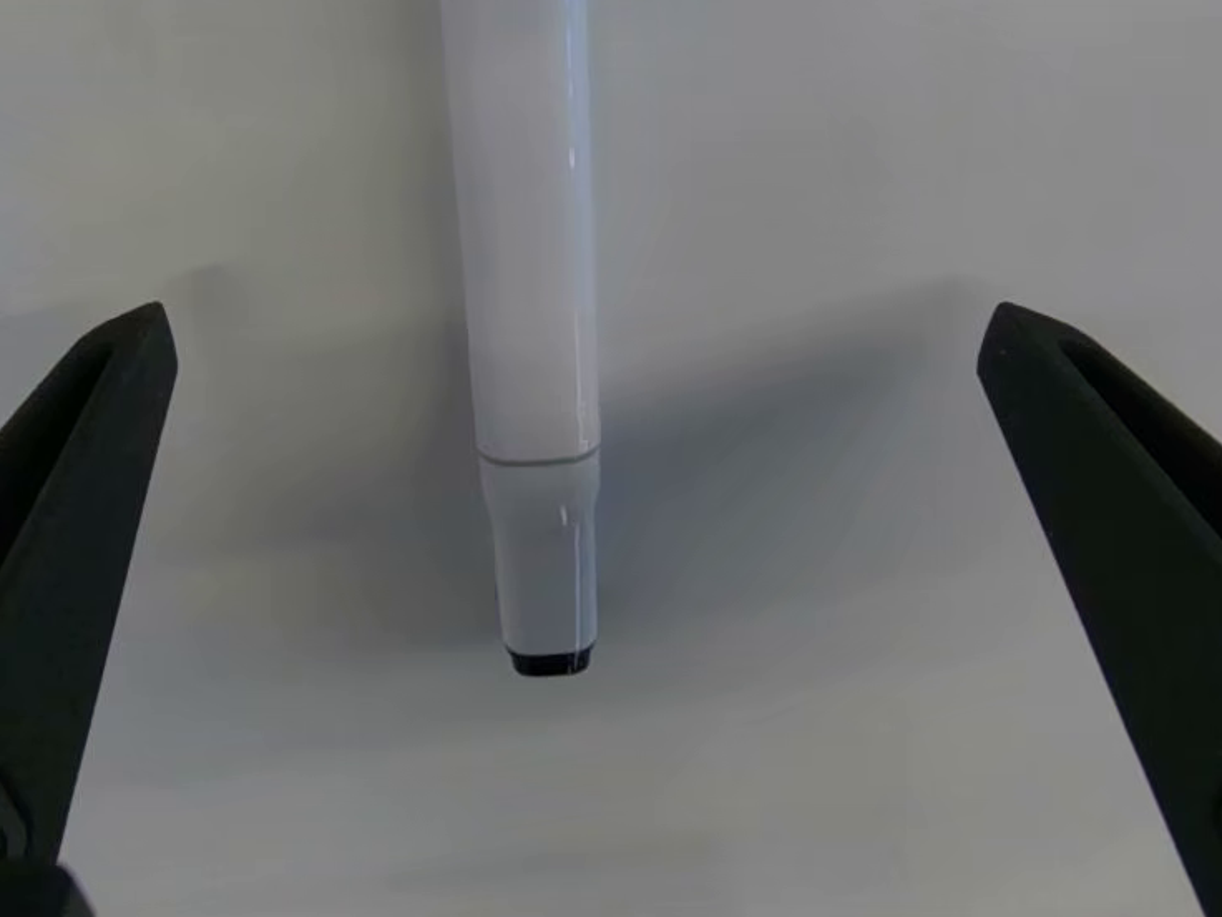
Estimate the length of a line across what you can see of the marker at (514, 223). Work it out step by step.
Actual span ≈ 1.6 cm
Opposite edges: (458, 226), (592, 221)
Span in pixels = √((592 - 458)² + (226 - 221)²) = 134 px
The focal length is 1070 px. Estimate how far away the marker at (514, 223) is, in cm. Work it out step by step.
Depth = focal length × actual span / span in pixels = 1070 × 1.6 / 134 = 12.8 cm
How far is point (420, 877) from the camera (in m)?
0.190
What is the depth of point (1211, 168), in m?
0.137
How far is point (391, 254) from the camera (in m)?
0.142
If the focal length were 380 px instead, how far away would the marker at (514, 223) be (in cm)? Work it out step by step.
Depth = focal length × actual span / span in pixels = 380 × 1.6 / 134 = 4.5 cm
